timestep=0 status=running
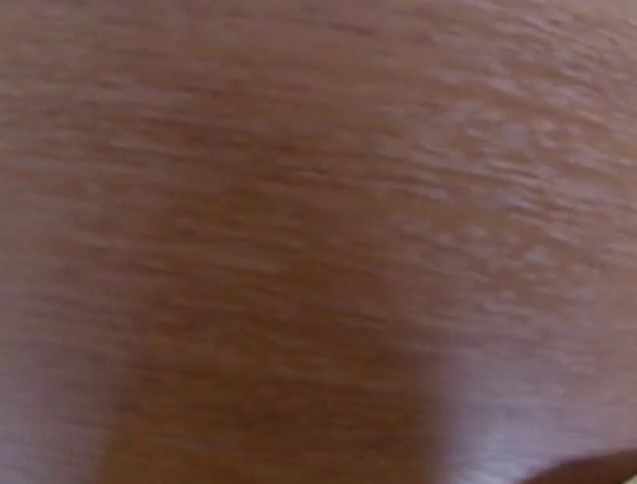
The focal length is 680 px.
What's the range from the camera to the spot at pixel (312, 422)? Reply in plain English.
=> The spot at pixel (312, 422) appears at a camera distance of 80 mm.
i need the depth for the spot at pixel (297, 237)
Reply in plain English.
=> The distance between the lens and the spot at pixel (297, 237) is 78 mm.
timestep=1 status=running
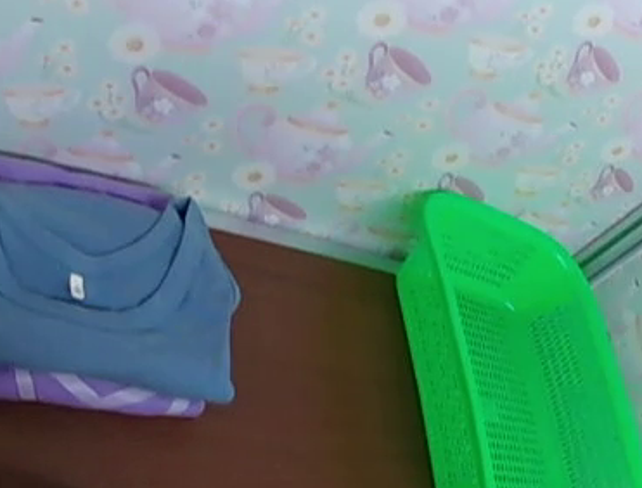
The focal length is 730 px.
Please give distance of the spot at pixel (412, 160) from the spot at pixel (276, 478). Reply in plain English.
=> The direct distance between the spot at pixel (412, 160) and the spot at pixel (276, 478) works out to 320 mm.
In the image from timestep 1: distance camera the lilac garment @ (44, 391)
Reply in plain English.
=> Relative to the camera, the lilac garment @ (44, 391) sits at a depth of 444 mm.
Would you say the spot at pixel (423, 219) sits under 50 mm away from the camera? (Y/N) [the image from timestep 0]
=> N.
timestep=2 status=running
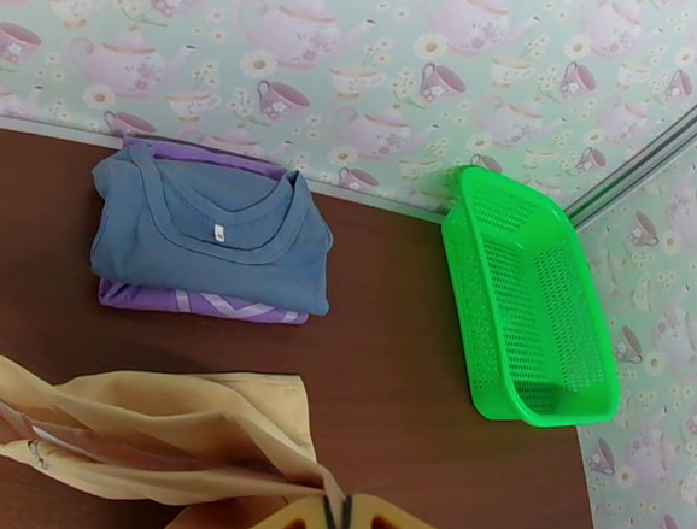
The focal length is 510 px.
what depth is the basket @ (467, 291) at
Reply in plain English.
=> The z-distance from the camera to the basket @ (467, 291) is 653 mm.
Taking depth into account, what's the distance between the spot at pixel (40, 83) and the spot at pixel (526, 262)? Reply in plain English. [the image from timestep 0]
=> Straight-line distance, the spot at pixel (40, 83) to the spot at pixel (526, 262): 62 mm.
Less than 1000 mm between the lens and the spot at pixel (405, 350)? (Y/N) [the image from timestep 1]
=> Y.
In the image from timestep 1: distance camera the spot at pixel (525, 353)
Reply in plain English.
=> The distance from the camera to the spot at pixel (525, 353) is 814 mm.
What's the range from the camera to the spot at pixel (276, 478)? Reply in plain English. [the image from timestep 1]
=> From the lens, the spot at pixel (276, 478) is about 539 mm away.
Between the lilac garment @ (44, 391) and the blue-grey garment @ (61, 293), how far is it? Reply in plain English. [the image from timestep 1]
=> Between the blue-grey garment @ (61, 293) and the lilac garment @ (44, 391), the distance is 67 mm.
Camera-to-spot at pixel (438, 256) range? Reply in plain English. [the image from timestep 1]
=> The z-distance from the camera to the spot at pixel (438, 256) is 658 mm.
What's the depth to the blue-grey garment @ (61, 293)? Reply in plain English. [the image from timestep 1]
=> In camera coordinates, the blue-grey garment @ (61, 293) has a depth of 466 mm.
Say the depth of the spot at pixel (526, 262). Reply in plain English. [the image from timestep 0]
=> The camera's distance to the spot at pixel (526, 262) comes out to 81 mm.
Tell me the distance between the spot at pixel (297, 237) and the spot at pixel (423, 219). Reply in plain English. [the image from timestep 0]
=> Between the spot at pixel (297, 237) and the spot at pixel (423, 219), the distance is 15 mm.
